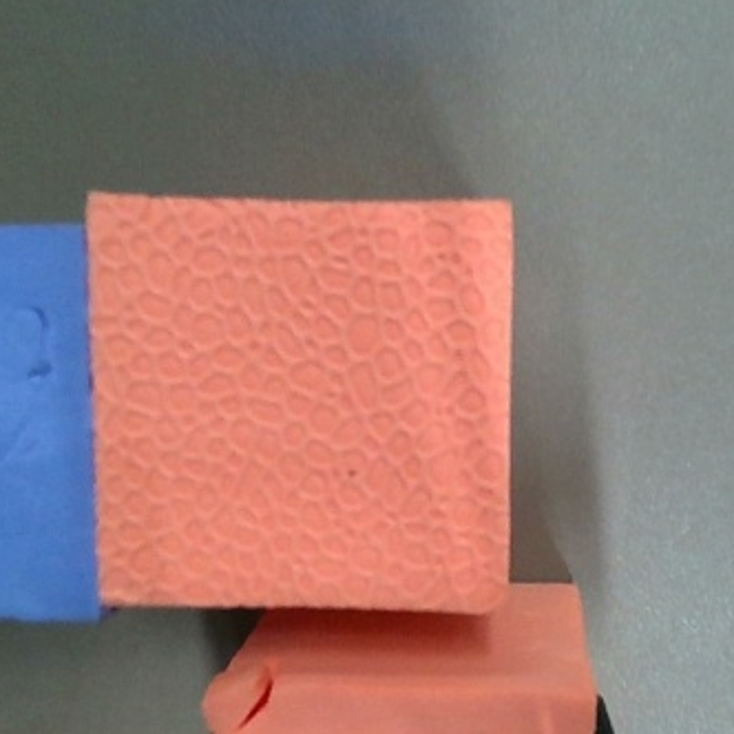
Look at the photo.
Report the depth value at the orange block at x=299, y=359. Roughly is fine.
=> around 12 cm
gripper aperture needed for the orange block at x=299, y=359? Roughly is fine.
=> around 6 cm
